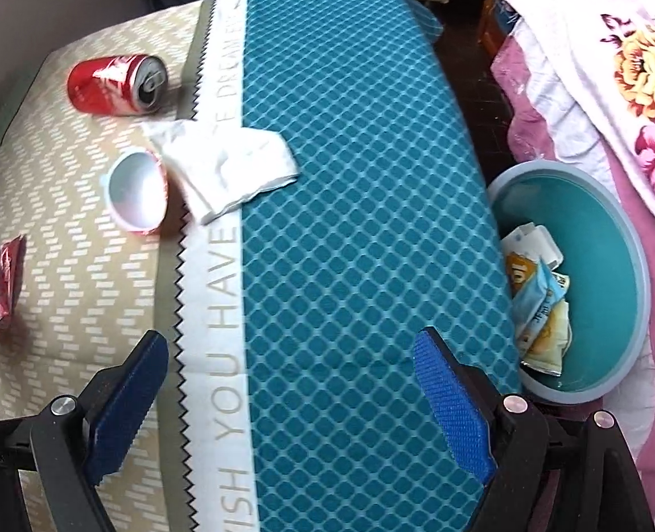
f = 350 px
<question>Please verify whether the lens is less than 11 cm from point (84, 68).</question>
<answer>No.</answer>
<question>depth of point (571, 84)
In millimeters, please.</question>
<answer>380 mm.</answer>
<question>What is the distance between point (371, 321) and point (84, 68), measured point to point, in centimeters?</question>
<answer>33.2 cm.</answer>
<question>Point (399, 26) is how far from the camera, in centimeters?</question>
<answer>29.9 cm.</answer>
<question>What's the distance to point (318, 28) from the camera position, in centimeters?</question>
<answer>30.3 cm.</answer>
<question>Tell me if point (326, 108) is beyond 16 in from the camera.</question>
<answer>No.</answer>
